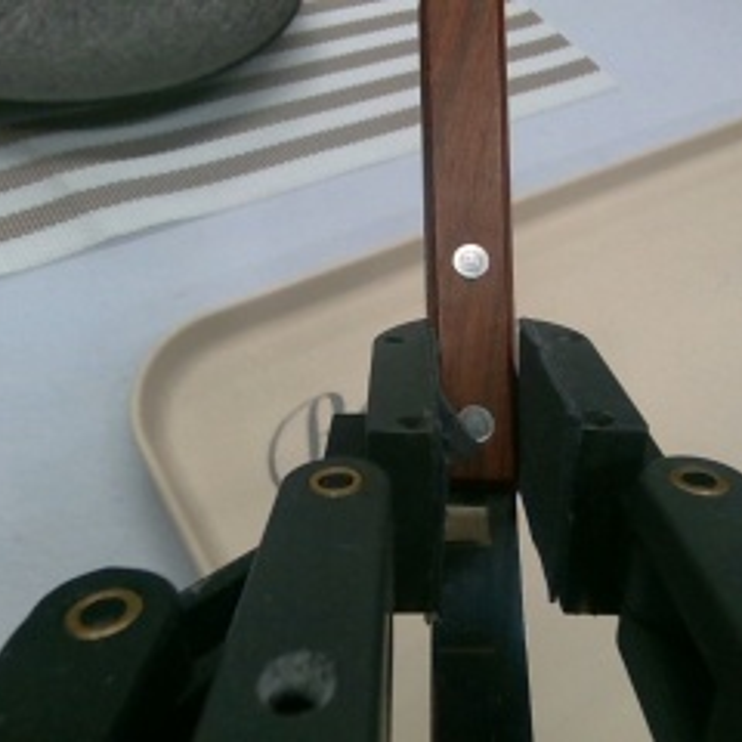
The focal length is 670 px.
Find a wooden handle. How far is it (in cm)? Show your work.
Position in the image: (465, 69)
Endpoints: (429, 243), (509, 241)
Apparent size = sqrt((509 - 429)^2 + (243 - 241)^2) = 80 px
Actual size ≈ 1.3 cm
Depth = focal length * actual size / apparent size = 670 * 1.3 / 80 = 10.9 cm
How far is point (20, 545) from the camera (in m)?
0.170
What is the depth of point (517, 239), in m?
0.260
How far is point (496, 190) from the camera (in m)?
0.106
